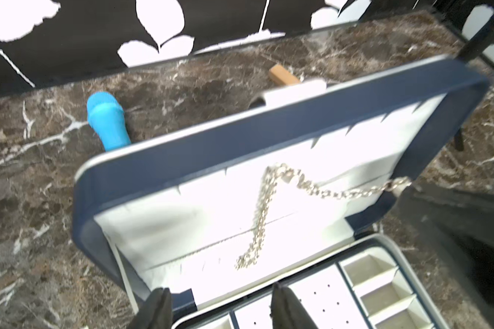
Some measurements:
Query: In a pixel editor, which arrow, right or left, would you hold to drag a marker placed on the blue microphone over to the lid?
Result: right
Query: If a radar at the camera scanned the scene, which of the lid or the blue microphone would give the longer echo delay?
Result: the blue microphone
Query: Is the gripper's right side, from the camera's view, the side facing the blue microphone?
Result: no
